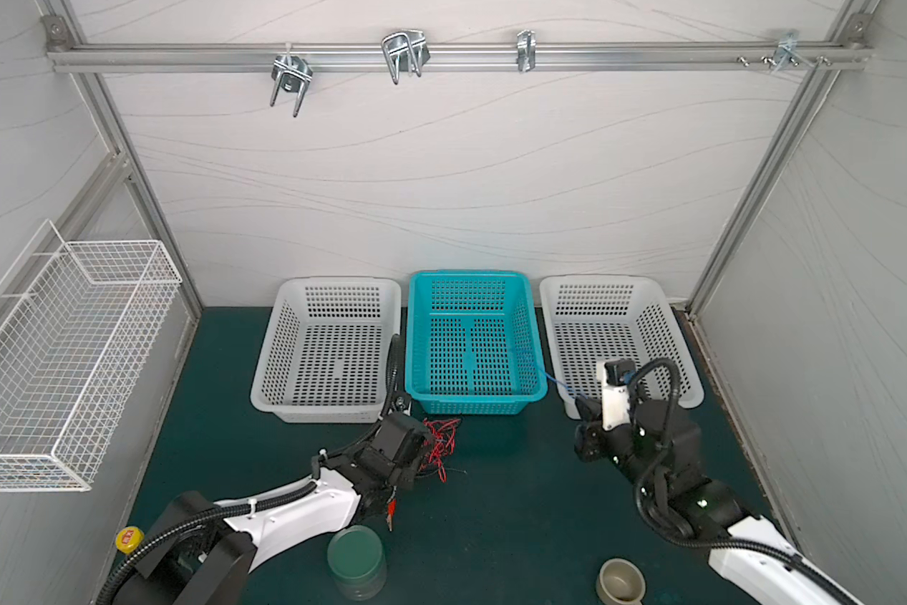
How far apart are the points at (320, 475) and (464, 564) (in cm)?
37.9
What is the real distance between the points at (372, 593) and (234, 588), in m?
0.412
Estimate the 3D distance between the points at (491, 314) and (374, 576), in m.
0.669
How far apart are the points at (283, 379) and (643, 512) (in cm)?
73.3
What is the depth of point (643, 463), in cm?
61.7
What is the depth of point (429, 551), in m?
0.880
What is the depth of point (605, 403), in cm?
69.8
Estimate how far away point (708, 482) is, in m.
0.619
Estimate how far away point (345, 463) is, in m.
0.669
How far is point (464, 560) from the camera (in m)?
0.879
